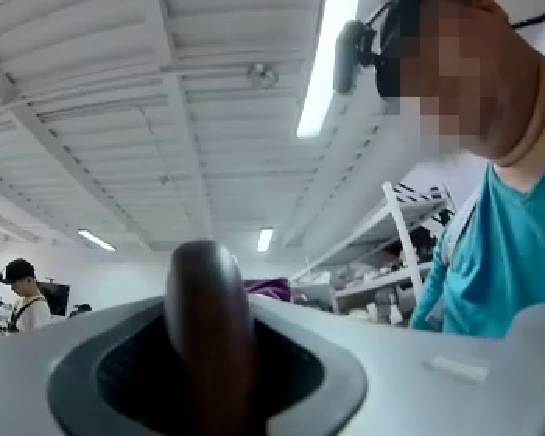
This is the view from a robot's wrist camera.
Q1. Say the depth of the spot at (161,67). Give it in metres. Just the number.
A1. 1.174

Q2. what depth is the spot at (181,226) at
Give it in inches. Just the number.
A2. 163.4

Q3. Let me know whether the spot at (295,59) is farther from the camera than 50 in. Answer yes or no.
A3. Yes.

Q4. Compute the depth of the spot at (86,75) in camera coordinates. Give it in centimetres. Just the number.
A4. 118.3

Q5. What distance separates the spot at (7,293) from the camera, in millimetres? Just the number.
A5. 2926

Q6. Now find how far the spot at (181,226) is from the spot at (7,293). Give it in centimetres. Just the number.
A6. 436.4

